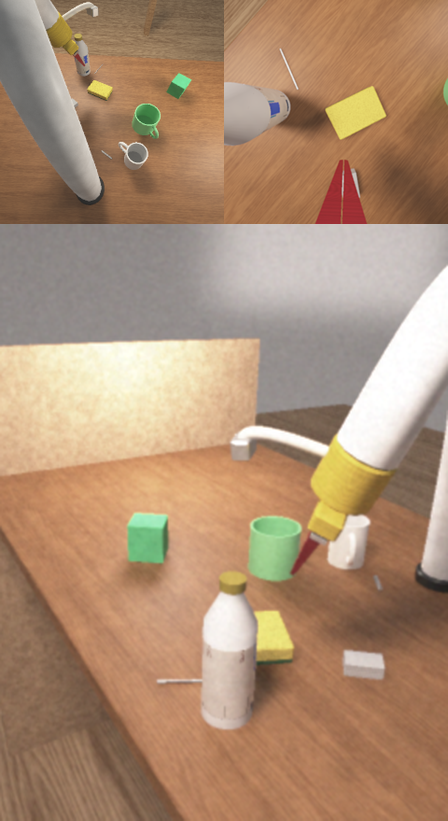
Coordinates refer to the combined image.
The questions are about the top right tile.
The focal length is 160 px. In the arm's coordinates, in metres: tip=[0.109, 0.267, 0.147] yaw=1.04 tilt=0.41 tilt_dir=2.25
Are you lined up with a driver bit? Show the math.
Driver bit: pixel (289, 69)
Spot straight below the gripper: (333, 130)
Error right in the picture ≈ -0.081 m
Error up in the picture ≈ 0.110 m
Picture right, in the arm's axes = (cos(yaw), sin(yaw)) = (cos(1.04), sin(1.04)) = (0.506, 0.862)
Picture up, in the arm's axes = (-sin(yaw), cos(yaw)) = (-0.862, 0.506)
Move = error right × picture right + error up × picture up = -0.081 × (0.506, 0.862) + 0.110 × (-0.862, 0.506) = (-0.136, -0.014) m
Target = tip + move = (0.109, 0.267) + (-0.136, -0.014) = (-0.027, 0.253) m
Distance to move = √((-0.136)² + (-0.014)²) = 0.137 m
Lined up (within 0.02 m)? 0.137 ≥ 0.02, so no
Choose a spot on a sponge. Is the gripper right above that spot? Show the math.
Sponge: pixel (356, 112)
Spot straight below the gripper: (333, 130)
Error right in the picture ≈ 0.037 m
Error up in the picture ≈ 0.039 m
Picture right, in the arm's axes = (cos(yaw), sin(yaw)) = (cos(1.04), sin(1.04)) = (0.506, 0.862)
Picture up, in the arm's axes = (-sin(yaw), cos(yaw)) = (-0.862, 0.506)
Move = error right × picture right + error up × picture up = 0.037 × (0.506, 0.862) + 0.039 × (-0.862, 0.506) = (-0.015, 0.052) m
Target = tip + move = (0.109, 0.267) + (-0.015, 0.052) = (0.094, 0.319) m
Distance to move = √((-0.015)² + 0.052²) = 0.054 m
Lined up (within 0.02 m)? 0.054 ≥ 0.02, so no
